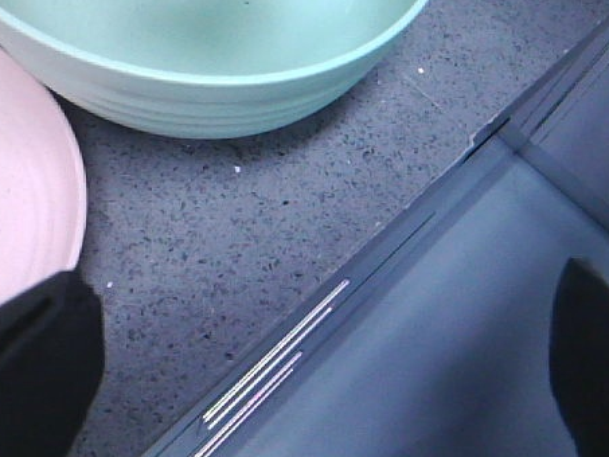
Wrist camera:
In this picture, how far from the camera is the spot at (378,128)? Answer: 32.3 cm
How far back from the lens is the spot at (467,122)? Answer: 33.5 cm
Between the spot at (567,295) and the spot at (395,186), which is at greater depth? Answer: The spot at (395,186)
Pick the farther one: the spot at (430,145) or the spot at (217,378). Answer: The spot at (430,145)
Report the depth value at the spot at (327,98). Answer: 25.8 cm
